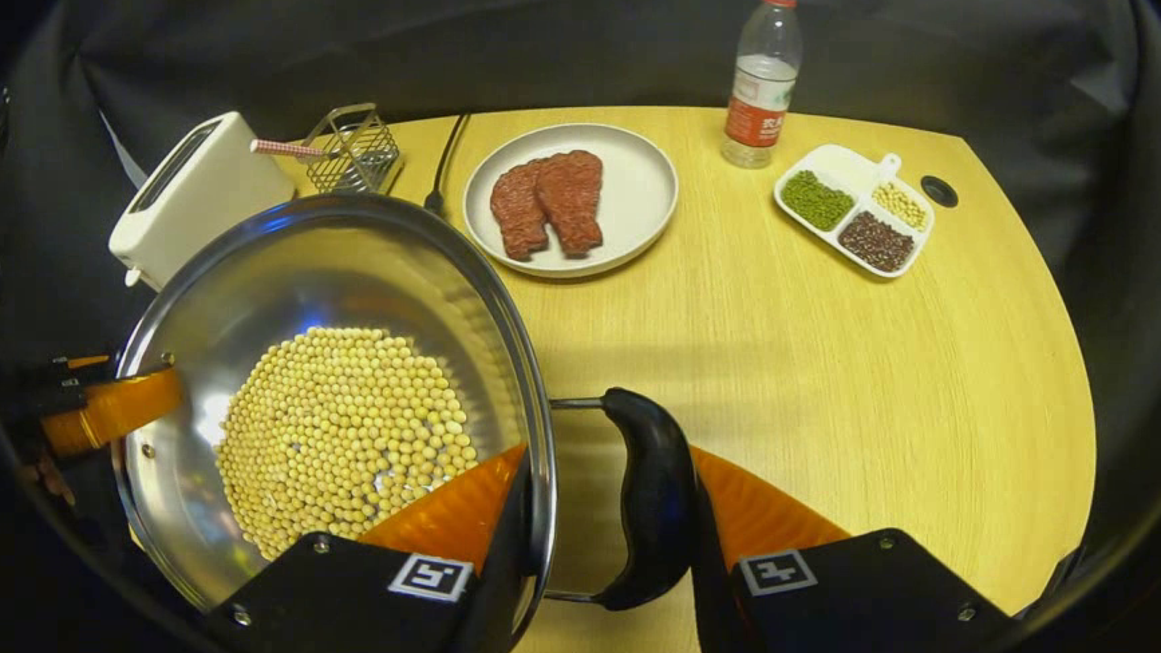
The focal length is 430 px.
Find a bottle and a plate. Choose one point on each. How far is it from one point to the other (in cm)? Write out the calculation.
Bottle: pixel (761, 79), depth ~ 34.4 cm
Plate: pixel (634, 186), depth ~ 42.4 cm
Gap in the image plane ~ 15.9 cm
Depth gap = 42.4 - 34.4 = 8.0 cm
Distance = sqrt(gap in the image plane**2 + depth gap**2) = sqrt(15.9**2 + 8.0**2) = 17.8 cm
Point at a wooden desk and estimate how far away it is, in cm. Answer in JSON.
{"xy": [834, 374], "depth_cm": 29.4}
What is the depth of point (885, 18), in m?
0.34
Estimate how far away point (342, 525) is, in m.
0.14
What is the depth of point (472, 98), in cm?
51.5
